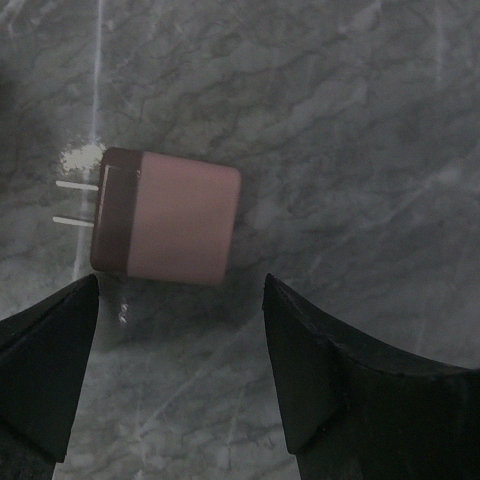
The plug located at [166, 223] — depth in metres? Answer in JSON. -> {"value_m": 0.124}
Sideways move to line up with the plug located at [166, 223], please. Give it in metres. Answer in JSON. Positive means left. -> {"left_m": 0.003}
